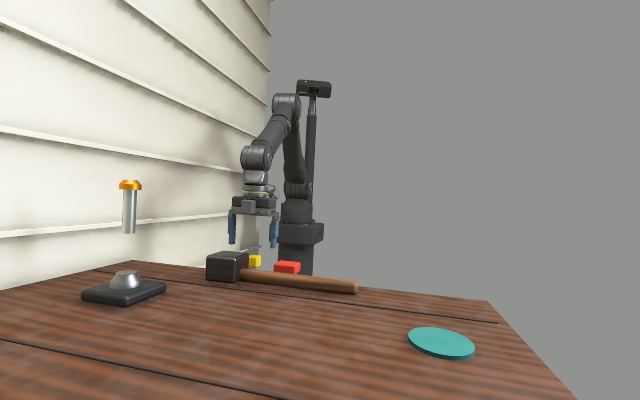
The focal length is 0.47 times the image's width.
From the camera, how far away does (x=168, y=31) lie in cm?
93.5

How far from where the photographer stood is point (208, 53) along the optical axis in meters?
1.17

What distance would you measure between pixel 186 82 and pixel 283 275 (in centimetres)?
77.1

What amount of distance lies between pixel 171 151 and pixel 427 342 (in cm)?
91.7

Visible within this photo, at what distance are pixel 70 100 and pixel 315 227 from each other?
37.40 inches

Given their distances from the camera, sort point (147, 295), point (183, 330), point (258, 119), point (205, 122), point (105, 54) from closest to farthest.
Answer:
point (183, 330), point (147, 295), point (105, 54), point (205, 122), point (258, 119)

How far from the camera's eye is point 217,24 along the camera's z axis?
1.22 meters

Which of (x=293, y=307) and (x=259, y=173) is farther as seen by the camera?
(x=259, y=173)

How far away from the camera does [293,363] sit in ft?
1.25

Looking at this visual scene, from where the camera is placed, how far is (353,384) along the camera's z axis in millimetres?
344

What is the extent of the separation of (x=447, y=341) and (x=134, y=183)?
0.58 meters

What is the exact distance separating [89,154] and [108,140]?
0.06m

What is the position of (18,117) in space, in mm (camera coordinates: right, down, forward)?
(-575, -157, 594)

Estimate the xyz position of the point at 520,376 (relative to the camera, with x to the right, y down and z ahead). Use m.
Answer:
(0.242, 0.213, 0.377)

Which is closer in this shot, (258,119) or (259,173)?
(259,173)

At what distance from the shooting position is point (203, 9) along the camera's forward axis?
1.12 metres

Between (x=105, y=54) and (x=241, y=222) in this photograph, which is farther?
(x=241, y=222)

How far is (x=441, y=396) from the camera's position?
0.33m

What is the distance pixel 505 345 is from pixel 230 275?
1.719 ft

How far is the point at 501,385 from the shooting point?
0.36 metres

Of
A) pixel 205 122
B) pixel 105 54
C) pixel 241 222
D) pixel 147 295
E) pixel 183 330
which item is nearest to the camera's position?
pixel 183 330

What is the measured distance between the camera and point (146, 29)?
34.64 inches

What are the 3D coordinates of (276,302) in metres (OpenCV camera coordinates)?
(-0.082, 0.194, 0.590)
